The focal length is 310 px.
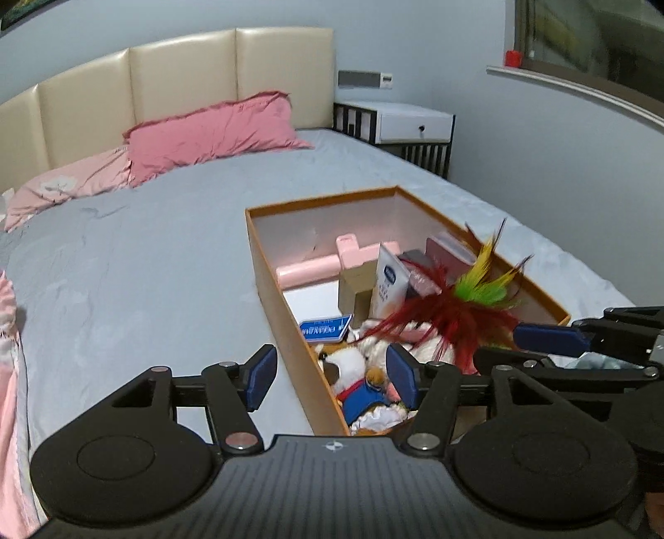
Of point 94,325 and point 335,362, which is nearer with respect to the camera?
point 335,362

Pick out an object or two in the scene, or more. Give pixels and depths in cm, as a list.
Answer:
- blue logo [387, 286]: 28.6 cm

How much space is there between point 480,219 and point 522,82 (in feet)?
3.261

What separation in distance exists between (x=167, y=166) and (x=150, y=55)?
567 millimetres

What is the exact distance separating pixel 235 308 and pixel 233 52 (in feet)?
3.999

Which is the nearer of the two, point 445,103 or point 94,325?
point 94,325

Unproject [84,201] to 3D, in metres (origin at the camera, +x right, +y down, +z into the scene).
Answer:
(-0.838, -0.257, 0.758)

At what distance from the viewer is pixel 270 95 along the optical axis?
3.771 feet

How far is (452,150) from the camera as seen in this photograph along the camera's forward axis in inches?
58.51

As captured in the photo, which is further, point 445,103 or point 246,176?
point 445,103

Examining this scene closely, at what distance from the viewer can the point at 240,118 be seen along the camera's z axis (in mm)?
1056

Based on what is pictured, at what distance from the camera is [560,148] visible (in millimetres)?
956

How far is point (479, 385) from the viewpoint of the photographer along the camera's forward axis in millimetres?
86

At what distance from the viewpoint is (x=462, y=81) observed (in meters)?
1.254

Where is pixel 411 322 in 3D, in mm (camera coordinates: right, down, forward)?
(63, 37, 252)

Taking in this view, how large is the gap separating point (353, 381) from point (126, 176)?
1.059 meters

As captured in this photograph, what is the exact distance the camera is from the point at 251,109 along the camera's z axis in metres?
1.091

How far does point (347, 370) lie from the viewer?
23.6cm
